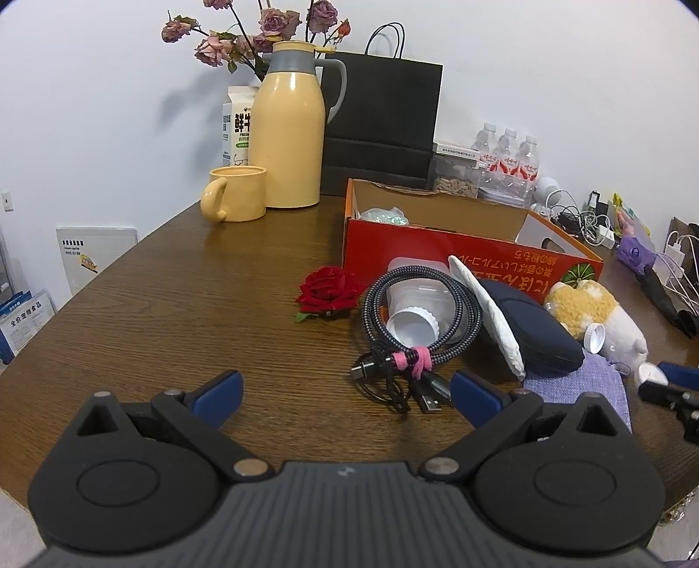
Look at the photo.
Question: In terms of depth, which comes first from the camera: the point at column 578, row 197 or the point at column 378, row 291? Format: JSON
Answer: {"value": "point at column 378, row 291"}

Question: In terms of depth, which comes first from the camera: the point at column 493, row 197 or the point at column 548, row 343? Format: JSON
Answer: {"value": "point at column 548, row 343"}

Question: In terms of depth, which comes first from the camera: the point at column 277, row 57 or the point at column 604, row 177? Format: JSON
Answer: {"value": "point at column 277, row 57"}

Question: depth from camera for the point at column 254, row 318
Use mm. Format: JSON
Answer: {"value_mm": 274}

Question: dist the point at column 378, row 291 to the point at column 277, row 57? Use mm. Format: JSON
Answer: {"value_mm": 477}

